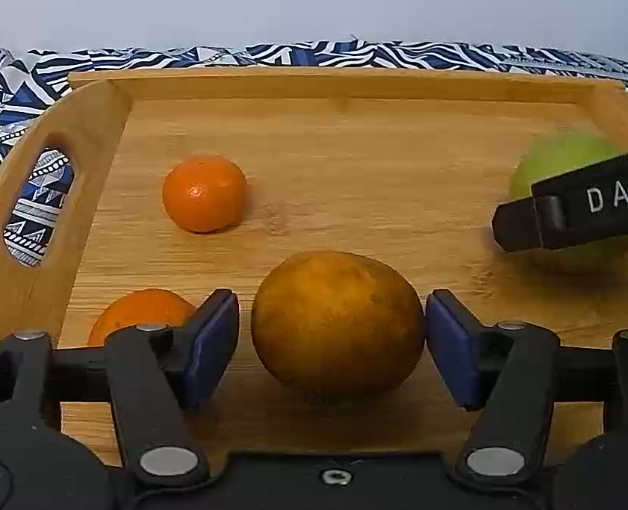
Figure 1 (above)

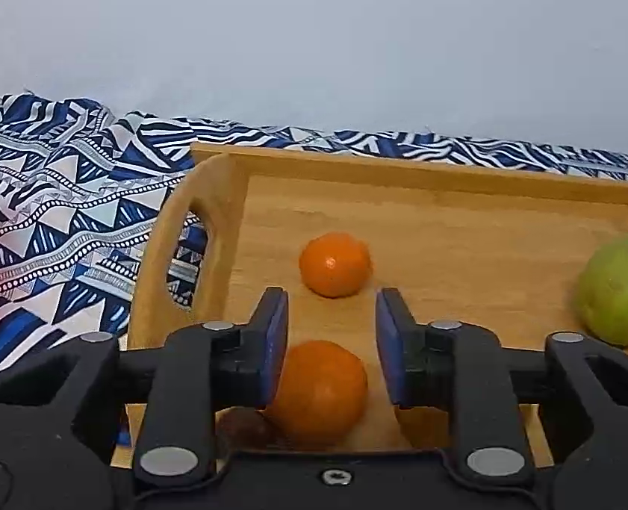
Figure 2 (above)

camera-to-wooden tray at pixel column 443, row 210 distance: 14 inches
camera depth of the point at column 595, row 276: 10 inches
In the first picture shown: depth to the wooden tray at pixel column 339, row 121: 12 inches
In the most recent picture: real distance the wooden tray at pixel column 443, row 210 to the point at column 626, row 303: 6 inches
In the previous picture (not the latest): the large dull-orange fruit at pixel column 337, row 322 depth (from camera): 5 inches
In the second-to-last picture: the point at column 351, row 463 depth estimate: 3 inches
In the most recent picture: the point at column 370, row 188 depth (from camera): 15 inches
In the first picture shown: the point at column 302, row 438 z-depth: 7 inches
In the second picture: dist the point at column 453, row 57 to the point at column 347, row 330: 15 inches
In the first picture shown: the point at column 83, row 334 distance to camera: 8 inches
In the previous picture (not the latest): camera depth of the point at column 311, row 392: 6 inches
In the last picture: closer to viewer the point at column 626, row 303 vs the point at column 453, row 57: The point at column 626, row 303
